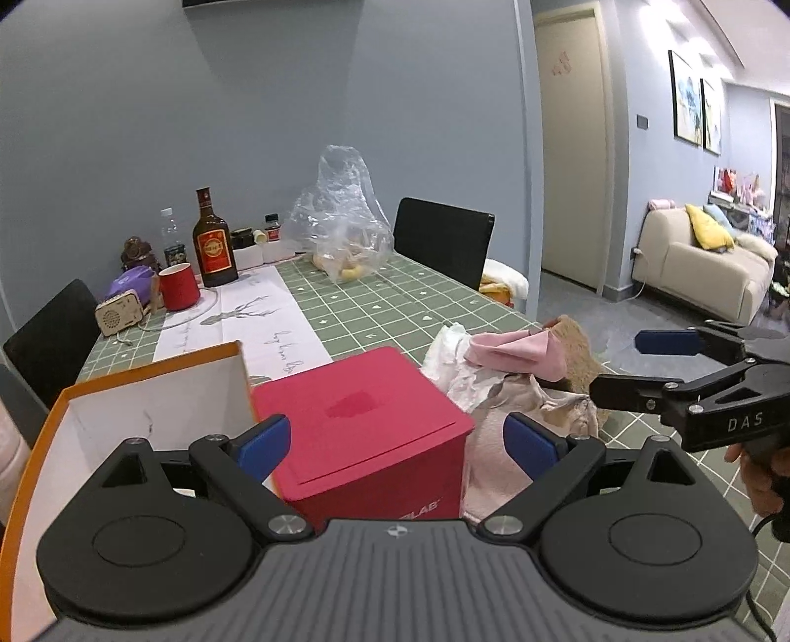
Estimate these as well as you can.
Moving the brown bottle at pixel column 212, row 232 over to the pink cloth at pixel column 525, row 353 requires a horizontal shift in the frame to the right.
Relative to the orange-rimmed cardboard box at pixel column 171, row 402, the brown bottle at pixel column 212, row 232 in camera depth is farther.
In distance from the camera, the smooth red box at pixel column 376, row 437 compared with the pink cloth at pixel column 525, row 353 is closer.
